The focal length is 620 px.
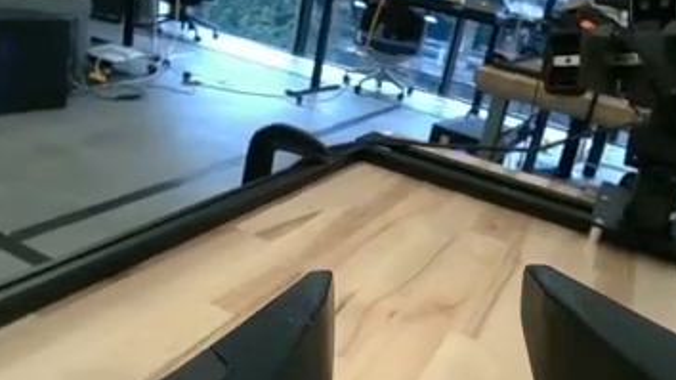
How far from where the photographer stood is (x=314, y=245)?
0.573 metres

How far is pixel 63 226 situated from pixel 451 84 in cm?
351.7

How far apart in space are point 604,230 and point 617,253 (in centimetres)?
3.4

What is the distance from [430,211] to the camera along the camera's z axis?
28.13 inches

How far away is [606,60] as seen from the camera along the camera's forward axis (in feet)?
1.826

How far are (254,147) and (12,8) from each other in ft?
10.658

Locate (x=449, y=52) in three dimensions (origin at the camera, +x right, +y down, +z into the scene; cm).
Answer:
(91.6, -111.8, 499.1)

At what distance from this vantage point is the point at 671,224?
2.260 ft

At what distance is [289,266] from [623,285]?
0.341m

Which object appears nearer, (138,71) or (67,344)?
(67,344)

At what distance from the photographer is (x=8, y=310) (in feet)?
1.288

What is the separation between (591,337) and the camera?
7.7 centimetres

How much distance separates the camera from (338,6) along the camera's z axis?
5255 mm

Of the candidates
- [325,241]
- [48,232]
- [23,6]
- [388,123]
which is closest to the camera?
[325,241]

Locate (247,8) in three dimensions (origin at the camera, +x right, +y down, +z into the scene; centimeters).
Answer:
(-81.0, -163.8, 562.5)

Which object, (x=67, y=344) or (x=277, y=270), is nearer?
(x=67, y=344)

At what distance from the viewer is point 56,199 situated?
254.9 centimetres

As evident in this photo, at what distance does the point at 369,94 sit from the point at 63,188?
325.6cm

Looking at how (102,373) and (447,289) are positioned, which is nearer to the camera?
(102,373)

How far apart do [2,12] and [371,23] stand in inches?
104.56

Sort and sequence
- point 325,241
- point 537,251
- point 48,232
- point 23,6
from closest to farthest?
point 325,241, point 537,251, point 48,232, point 23,6

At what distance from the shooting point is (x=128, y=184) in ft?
9.284

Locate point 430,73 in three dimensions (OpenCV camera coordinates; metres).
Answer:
(0.781, -0.972, 5.134)
